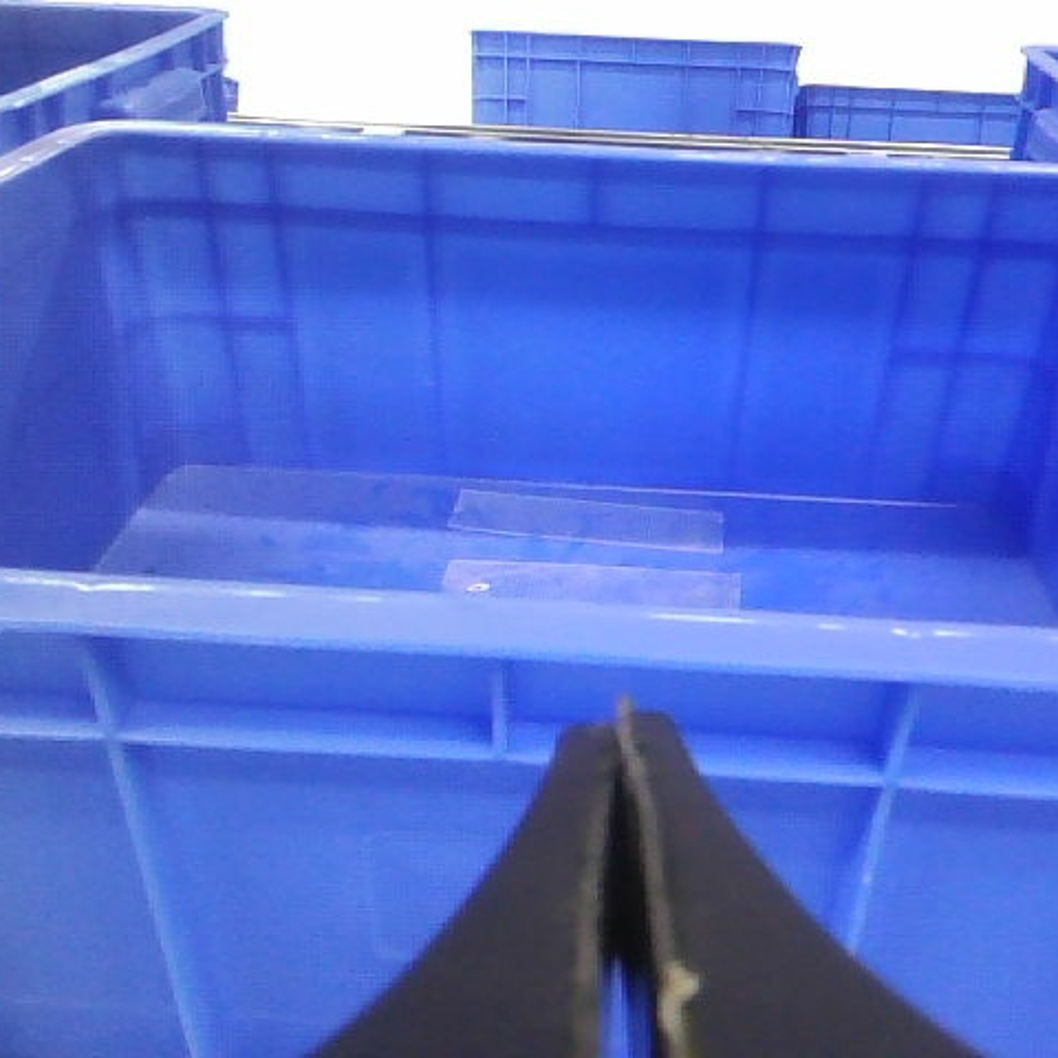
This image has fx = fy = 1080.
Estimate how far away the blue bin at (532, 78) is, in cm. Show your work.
Physical size ≈ 41.7 cm
Opposite edges: (475, 77), (794, 91)
Size in pixels = √((794 - 475)² + (91 - 77)²) = 319 px
Depth = focal length × physical size / size in pixels = 1080 × 41.7 / 319 = 141.2 cm
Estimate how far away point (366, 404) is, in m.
0.50
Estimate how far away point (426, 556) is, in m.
0.47
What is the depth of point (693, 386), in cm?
49.1
